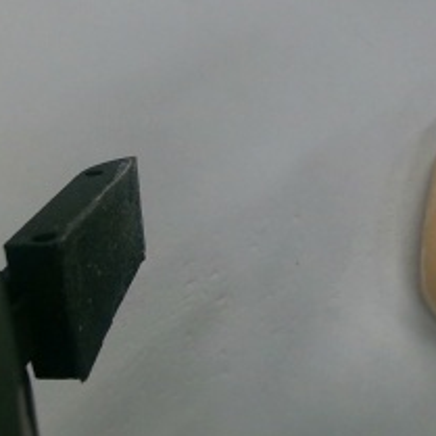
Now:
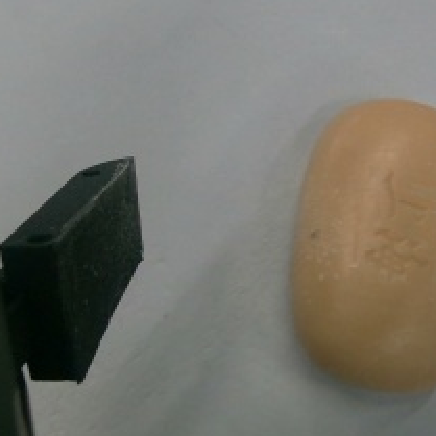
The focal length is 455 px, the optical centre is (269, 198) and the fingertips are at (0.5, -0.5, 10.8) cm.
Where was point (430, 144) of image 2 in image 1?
out of view
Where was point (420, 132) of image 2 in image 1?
out of view
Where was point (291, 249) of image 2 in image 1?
[416, 223]
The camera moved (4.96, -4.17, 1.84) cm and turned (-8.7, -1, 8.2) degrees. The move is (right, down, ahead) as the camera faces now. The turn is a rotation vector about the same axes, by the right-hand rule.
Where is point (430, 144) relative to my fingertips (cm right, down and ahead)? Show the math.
In image 1: out of view, so can't triangulate
Depth ≈ 14.2 cm
Right of the camera = (x - centre x) * depth / focal length = (430 - 269) * 14.2 / 455 = 5.0 cm
Down from the camera = (y - centre y) * depth / focal length = (144 - 198) * 14.2 / 455 = -1.7 cm
From the fingertips = (right, down, depth) - fingertips = (5.0, -1.7, 14.2) - (0.5, -0.5, 10.8) = (4.5, -1.2, 3.4) cm
Between the fingers? no
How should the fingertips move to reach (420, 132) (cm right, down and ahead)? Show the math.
In image 1: out of view, so can't triangulate
Depth ≈ 14.4 cm
Right of the camera = (x - centre x) * depth / focal length = (420 - 269) * 14.4 / 455 = 4.8 cm
Down from the camera = (y - centre y) * depth / focal length = (132 - 198) * 14.4 / 455 = -2.1 cm
From the fingertips = (right, down, depth) - fingertips = (4.8, -2.1, 14.4) - (0.5, -0.5, 10.8) = (4.3, -1.6, 3.6) cm
Between the fingers? no
